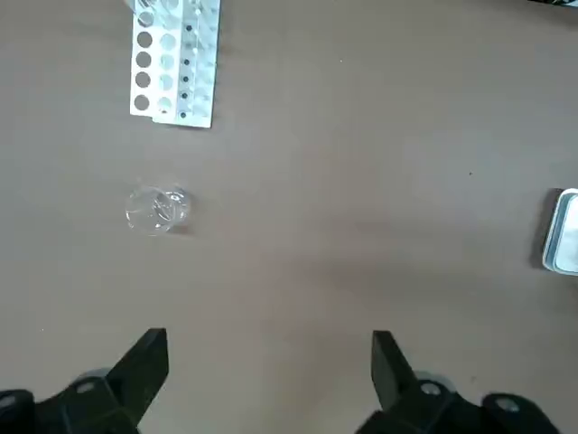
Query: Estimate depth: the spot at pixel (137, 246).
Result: roughly 25.4in
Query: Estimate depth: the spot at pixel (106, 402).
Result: roughly 3.5in
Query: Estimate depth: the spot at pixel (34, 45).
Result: roughly 23.5in
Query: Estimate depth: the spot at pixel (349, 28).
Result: roughly 23.2in
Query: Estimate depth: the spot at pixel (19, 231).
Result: roughly 25.3in
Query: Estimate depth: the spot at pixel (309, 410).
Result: roughly 27.1in
